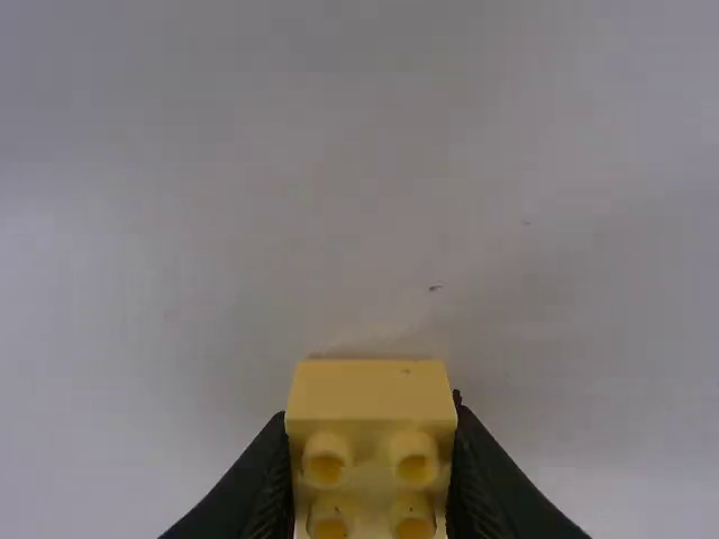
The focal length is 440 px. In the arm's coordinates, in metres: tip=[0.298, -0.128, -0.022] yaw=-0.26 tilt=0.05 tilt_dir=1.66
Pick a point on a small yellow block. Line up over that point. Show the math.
Small yellow block: pixel (371, 389)
Where the gripper would land: (371, 432)
Gap right in the picture ≈ 0.000 m
Gap up in the picture ≈ 0.012 m
Picture right, in the arm's axes = (cos(yaw), sin(yaw)) = (cos(-0.26), sin(-0.26)) = (0.966, -0.257)
Picture up, in the arm's axes = (-sin(yaw), cos(yaw)) = (0.257, 0.966)
Move = gap right × picture right + gap up × picture up = 0.000 × (0.966, -0.257) + 0.012 × (0.257, 0.966) = (0.003, 0.012) m
Target = tip + move = (0.298, -0.128) + (0.003, 0.012) = (0.301, -0.116) m
Distance to move = √(0.003² + 0.012²) = 0.012 m
Lined up before the move (within 0.02 m)? 0.012 < 0.02, so yes
